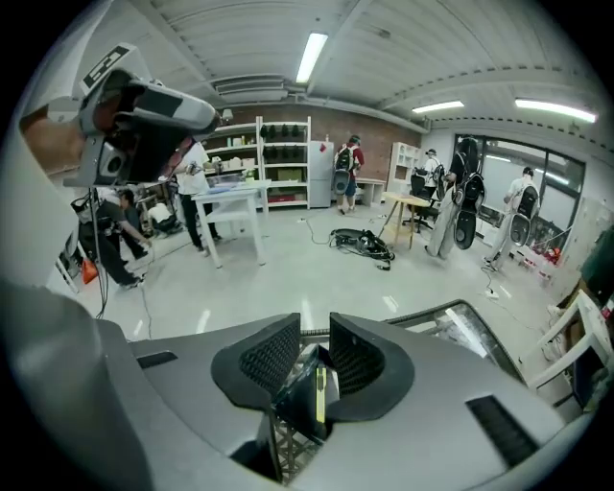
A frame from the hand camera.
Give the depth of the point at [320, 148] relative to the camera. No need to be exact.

The point at [320, 148] sits about 2.70 meters away.

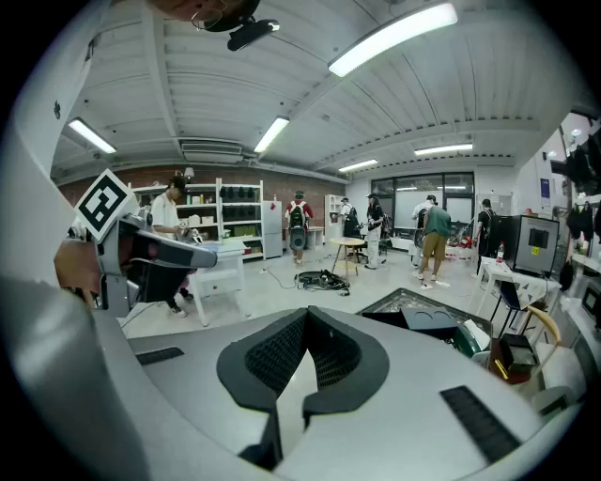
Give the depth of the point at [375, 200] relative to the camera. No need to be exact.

The point at [375, 200] sits about 2.73 meters away.

